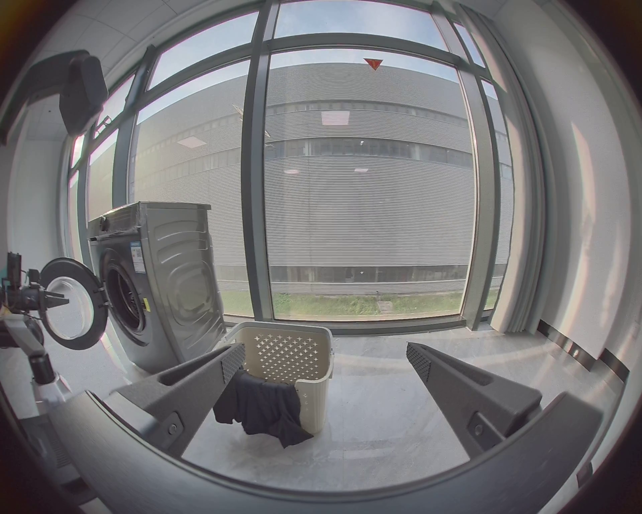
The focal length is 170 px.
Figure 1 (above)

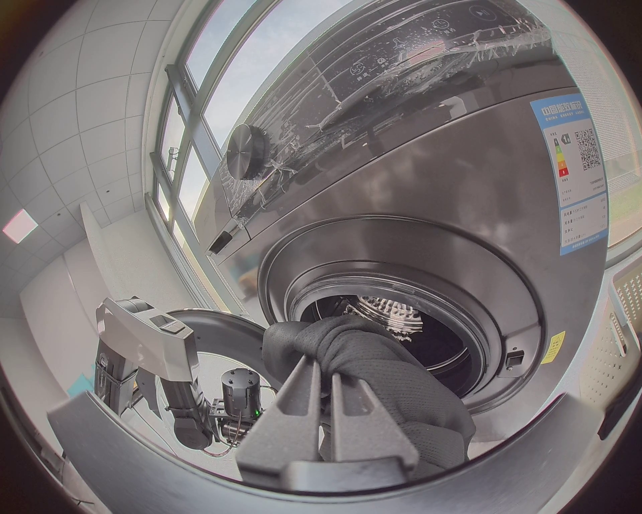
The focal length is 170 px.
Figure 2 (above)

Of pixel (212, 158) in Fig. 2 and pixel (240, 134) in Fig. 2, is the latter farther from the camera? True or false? False.
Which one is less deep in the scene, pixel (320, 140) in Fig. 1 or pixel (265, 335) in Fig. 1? Pixel (265, 335) in Fig. 1.
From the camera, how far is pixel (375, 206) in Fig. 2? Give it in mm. 130 mm.
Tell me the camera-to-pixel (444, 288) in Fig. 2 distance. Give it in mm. 138 mm.
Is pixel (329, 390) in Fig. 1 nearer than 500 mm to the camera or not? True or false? False.
